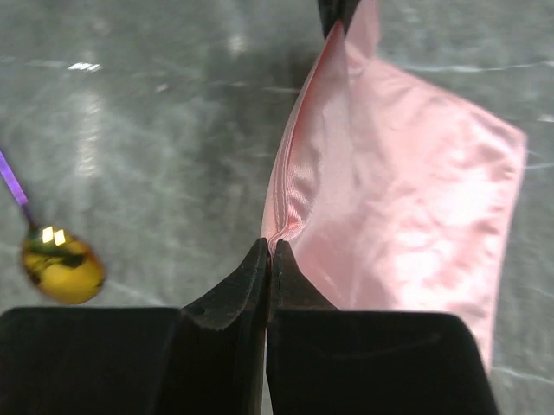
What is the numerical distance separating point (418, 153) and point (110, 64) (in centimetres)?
24.7

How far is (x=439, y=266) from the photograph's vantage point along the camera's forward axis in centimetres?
28.4

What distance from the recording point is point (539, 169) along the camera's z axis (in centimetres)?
32.2

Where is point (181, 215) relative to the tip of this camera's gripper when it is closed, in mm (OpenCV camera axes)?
(-67, -11, 91)

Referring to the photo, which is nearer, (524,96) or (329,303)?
(329,303)

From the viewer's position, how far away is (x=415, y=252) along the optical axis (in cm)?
27.9

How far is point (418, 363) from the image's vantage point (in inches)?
1.17

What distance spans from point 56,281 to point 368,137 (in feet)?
0.80

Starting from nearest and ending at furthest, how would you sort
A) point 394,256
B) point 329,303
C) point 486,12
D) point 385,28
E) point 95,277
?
point 329,303, point 95,277, point 394,256, point 385,28, point 486,12

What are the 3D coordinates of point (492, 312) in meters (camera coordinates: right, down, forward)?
(0.184, 0.094, 0.296)

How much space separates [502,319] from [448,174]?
13.8 cm

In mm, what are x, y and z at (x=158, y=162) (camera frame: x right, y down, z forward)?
(-88, -30, 240)

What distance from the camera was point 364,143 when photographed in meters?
0.28

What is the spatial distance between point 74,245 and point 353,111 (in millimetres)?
224

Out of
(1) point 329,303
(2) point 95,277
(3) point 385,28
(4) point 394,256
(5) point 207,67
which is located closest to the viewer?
(1) point 329,303

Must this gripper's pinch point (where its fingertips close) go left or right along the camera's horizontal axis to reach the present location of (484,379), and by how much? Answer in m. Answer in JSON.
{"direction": "right", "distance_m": 0.023}

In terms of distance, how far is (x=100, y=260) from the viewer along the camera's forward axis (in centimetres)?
22.6

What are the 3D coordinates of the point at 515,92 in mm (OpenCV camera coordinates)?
(222, -109, 323)

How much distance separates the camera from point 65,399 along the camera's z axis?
0.093ft

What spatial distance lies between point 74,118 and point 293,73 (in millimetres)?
162

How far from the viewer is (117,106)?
0.776 feet

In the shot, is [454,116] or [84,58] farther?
[454,116]

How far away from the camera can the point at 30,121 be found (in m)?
0.22

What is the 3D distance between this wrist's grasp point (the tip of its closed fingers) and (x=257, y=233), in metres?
0.10

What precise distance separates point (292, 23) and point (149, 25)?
0.360ft

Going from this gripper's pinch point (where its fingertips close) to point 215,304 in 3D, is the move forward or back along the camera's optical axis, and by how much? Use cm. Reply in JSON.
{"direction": "back", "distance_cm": 7.1}

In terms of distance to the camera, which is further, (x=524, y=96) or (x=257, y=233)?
(x=524, y=96)
